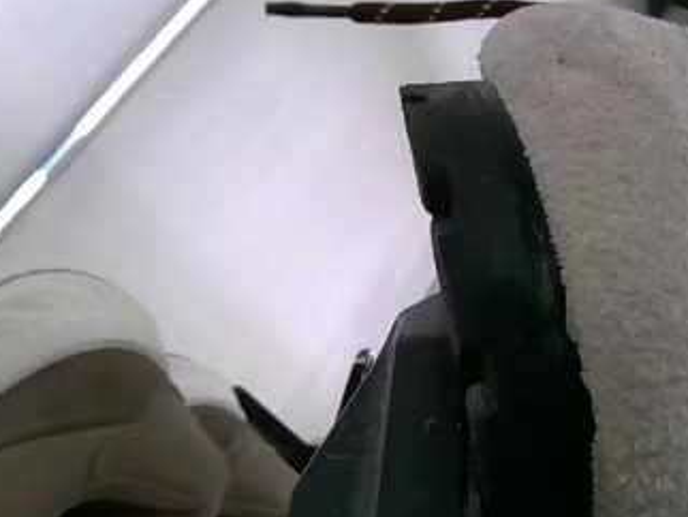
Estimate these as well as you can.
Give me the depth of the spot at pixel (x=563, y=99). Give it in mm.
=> 74
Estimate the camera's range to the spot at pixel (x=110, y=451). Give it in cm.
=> 29.6
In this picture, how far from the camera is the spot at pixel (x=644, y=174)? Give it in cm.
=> 6.4
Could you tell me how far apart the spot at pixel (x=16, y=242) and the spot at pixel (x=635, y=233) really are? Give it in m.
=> 1.268
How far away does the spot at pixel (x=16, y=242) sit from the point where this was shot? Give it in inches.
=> 48.8
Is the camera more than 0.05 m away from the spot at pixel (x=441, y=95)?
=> yes
